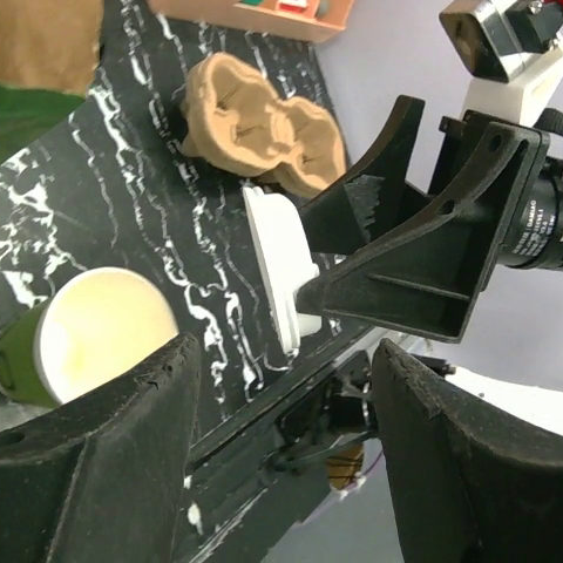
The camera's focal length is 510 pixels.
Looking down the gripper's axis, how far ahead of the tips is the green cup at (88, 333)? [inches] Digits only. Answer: 3.0
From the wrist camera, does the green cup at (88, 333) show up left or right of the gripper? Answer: left
